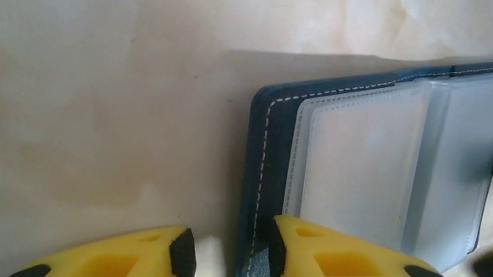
**Question:** alignment move for the card holder near (380, 158)?
[A] 5.6 cm to the left, 0.2 cm up
[B] 5.6 cm to the right, 0.2 cm up
**Answer:** [B] 5.6 cm to the right, 0.2 cm up

**Question:** how far ahead along the gripper direction is the card holder near (380, 158)
[A] 1.6 cm
[B] 6.6 cm
[C] 0.8 cm
[D] 3.2 cm
**Answer:** [D] 3.2 cm

